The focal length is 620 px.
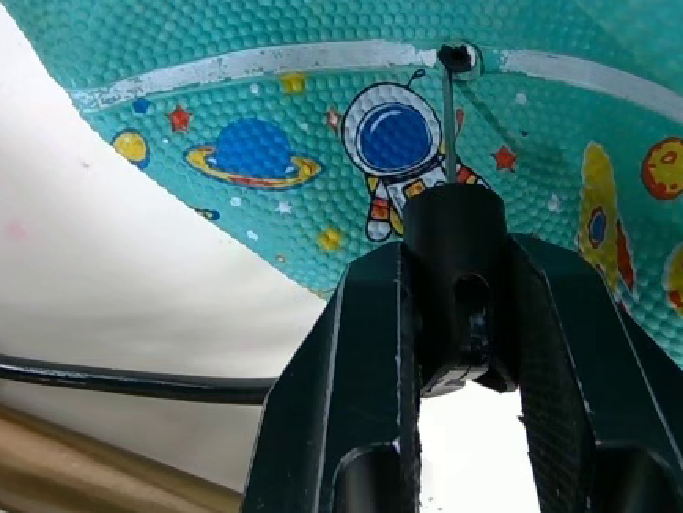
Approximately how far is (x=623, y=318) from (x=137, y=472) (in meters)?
0.16

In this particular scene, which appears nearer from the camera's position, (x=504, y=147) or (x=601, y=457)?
(x=601, y=457)

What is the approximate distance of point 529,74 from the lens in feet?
0.33

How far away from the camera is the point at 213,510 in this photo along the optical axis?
180mm

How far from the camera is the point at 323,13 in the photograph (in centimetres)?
10.9

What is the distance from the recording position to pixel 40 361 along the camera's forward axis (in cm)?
20.4

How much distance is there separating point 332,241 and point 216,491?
10.0cm

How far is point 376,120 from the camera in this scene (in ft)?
0.38

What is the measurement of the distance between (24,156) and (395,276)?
18.1 centimetres

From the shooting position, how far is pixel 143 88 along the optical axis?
4.59 inches

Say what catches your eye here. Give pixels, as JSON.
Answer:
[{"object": "needle", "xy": [449, 115]}]

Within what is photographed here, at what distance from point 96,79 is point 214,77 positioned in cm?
2.2

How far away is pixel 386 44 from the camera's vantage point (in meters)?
0.11

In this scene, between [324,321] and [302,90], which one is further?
[302,90]

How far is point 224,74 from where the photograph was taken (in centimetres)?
11.4

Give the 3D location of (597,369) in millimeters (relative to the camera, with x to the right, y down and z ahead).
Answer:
(28, 12, 66)

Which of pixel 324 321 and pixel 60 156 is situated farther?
pixel 60 156

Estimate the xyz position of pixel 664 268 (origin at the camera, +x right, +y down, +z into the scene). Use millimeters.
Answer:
(47, 2, 85)
